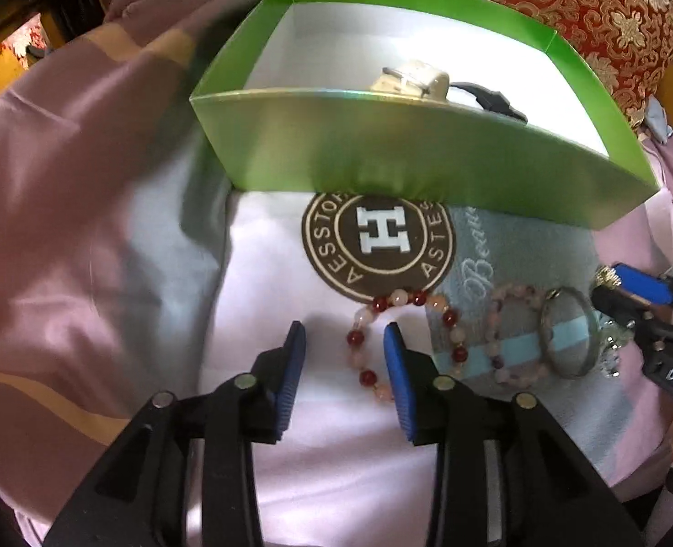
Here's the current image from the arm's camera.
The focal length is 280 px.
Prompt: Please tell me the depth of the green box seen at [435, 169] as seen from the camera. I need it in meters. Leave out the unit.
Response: 0.121

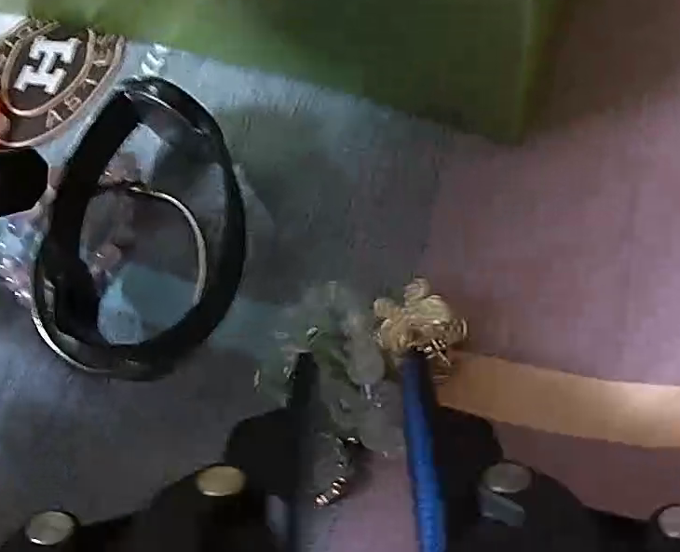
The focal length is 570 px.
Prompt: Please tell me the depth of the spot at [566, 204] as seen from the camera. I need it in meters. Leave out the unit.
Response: 0.144

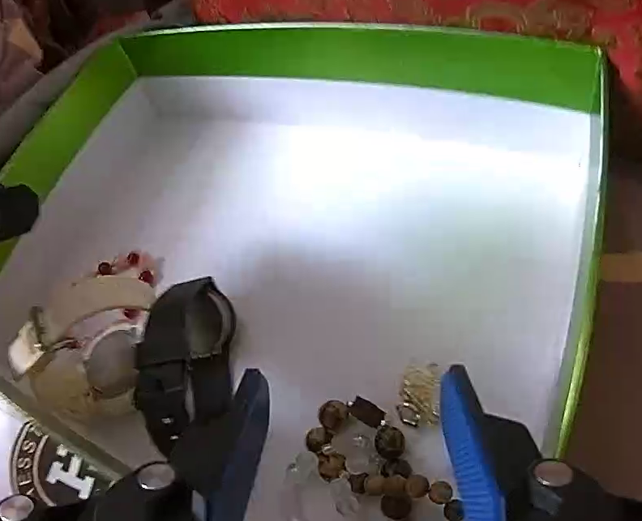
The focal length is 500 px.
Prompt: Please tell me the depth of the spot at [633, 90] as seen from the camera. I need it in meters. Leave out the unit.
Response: 0.165

